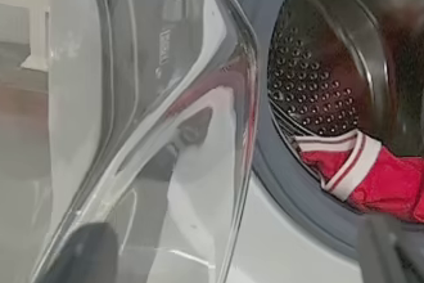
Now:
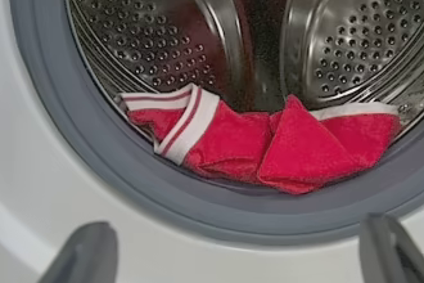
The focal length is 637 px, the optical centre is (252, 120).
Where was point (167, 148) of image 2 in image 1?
[334, 186]
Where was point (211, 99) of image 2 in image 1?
[374, 144]
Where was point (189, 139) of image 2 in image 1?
[354, 179]
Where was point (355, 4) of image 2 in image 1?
out of view
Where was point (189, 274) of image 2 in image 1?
out of view
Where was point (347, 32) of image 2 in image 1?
out of view
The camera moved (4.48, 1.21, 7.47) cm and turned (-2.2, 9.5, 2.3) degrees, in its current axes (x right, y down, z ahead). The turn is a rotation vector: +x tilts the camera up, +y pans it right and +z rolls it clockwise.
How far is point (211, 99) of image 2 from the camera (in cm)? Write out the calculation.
Same point in image 1: (374, 144)
Lens distortion: small
Corrected for the turn = (374, 144) rotated by (2.2, -9.5, -2.3) degrees = (267, 117)
Parallax in x = 267 - 211 = 56 px
Pixels from centre = 267 - 252 = 15 px
Depth = (focal length × move right - pixels from centre × move ahead) / parallax = (637 × 4.48 - 15 × 7.47) / 56 = (2853.76 - 112.05) / 56 = 2741.71 / 56 = 49.0 cm
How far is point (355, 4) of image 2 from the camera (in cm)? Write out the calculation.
Same point in image 1: out of view, so can't triangulate
Depth by eye ≈ 70.9 cm
